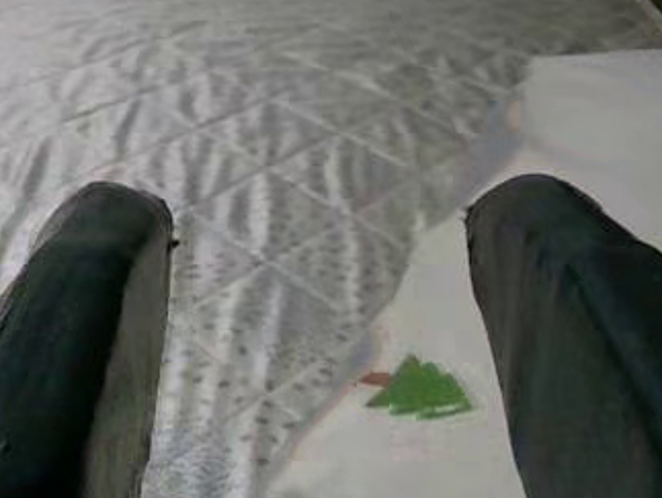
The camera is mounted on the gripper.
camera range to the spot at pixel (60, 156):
76.4 cm.
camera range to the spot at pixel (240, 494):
51.4 cm.
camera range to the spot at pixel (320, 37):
98.2 cm.
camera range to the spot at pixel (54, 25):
97.0 cm.
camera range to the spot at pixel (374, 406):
41.4 cm.
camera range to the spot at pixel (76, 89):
86.0 cm.
